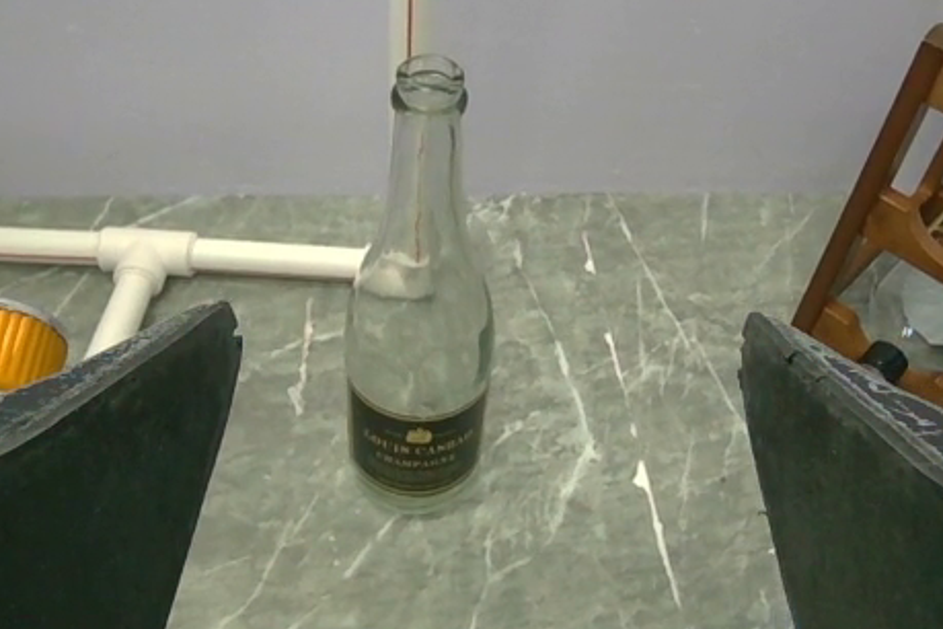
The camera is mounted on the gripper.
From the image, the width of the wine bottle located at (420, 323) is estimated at 6.6 centimeters.
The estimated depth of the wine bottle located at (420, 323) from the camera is 44.3 centimeters.
